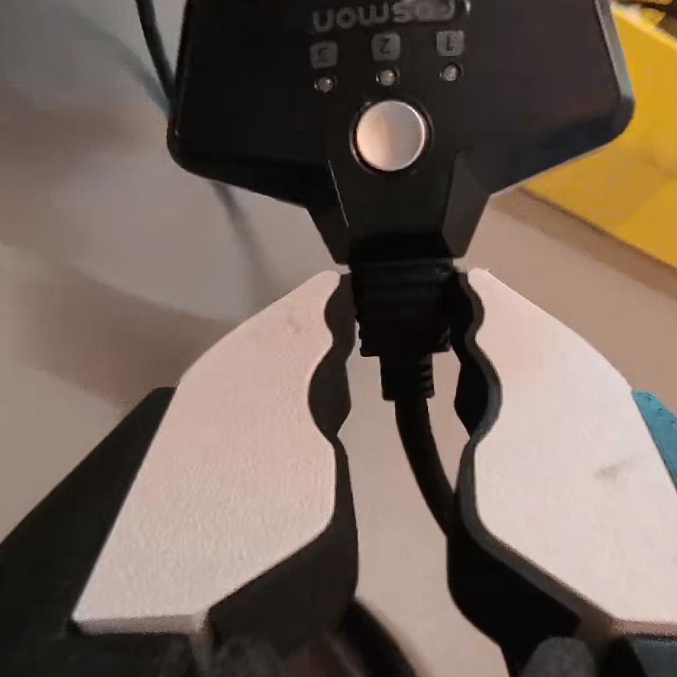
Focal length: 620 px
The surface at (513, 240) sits 29.9cm from the camera.
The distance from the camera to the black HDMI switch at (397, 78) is 12.5cm.
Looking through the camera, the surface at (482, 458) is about 8.1cm away.
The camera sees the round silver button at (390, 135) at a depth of 12.5cm.
